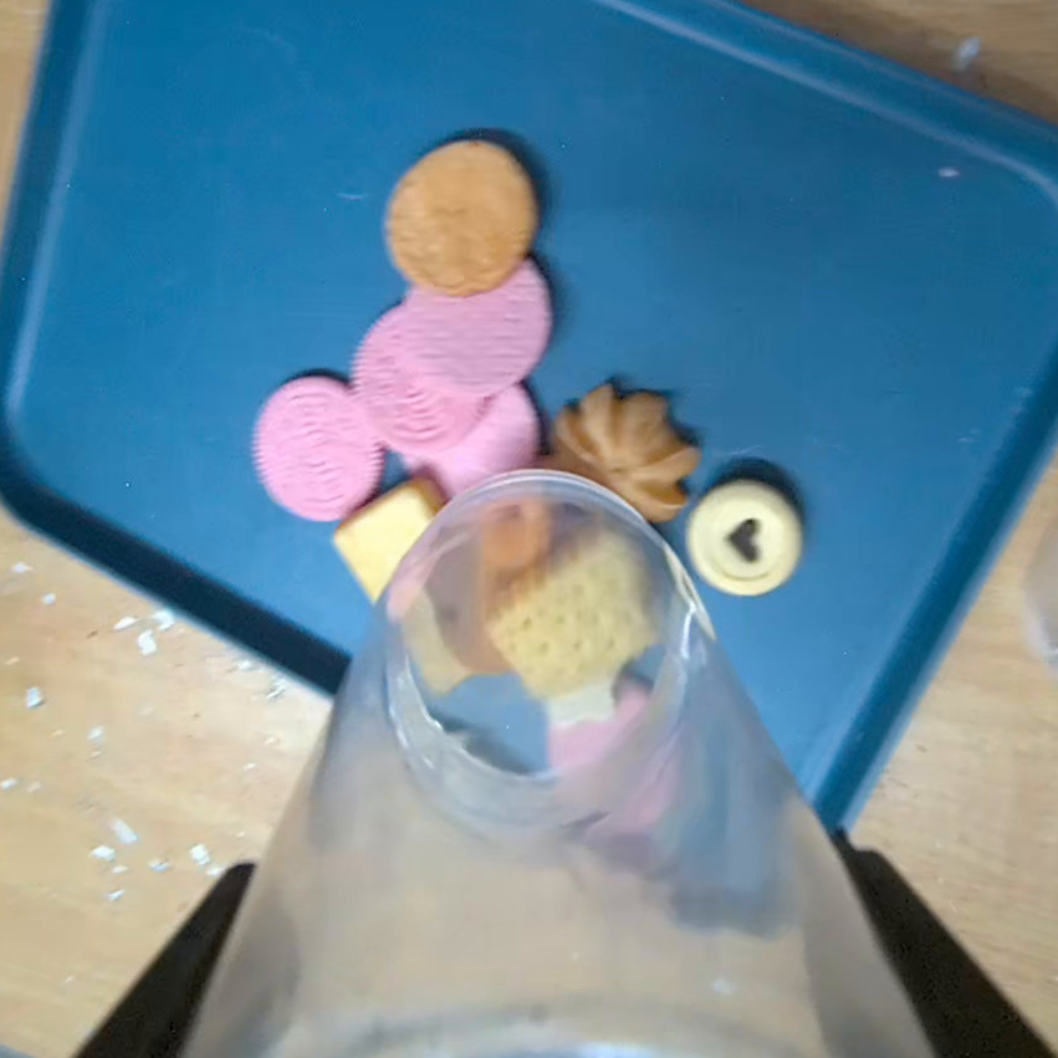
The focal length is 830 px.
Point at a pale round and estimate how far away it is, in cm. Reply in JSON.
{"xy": [745, 536], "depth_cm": 23.4}
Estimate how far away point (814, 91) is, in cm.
21.6
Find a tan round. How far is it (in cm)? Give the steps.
Position in the image: (459, 215)
Edge pixels: (406, 276), (520, 162)
Size in the image = sqrt((520 - 406)^2 + (276 - 162)^2) = 161 px
Actual size ≈ 4.4 cm
Depth = focal length * actual size / size in the image = 830 * 4.4 / 161 = 22.7 cm
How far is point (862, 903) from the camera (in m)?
0.077
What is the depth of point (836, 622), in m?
0.236
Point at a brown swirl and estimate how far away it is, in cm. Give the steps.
Position in the image: (627, 449)
Edge pixels: (562, 409), (690, 476)
Size in the image = sqrt((690 - 562)^2 + (476 - 409)^2) = 144 px
Actual size ≈ 4.0 cm
Depth = focal length * actual size / size in the image = 830 * 4.0 / 144 = 23.1 cm
